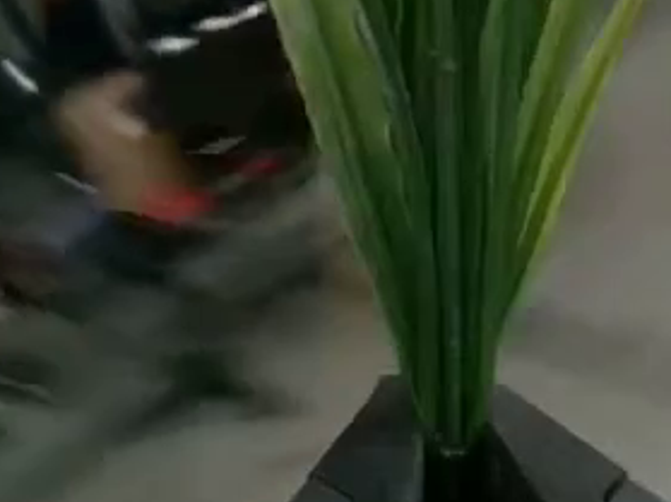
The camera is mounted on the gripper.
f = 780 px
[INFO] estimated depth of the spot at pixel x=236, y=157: 2.38m
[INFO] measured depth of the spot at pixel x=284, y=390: 2.71m
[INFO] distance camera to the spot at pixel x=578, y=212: 3.01m
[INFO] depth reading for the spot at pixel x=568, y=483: 0.07m
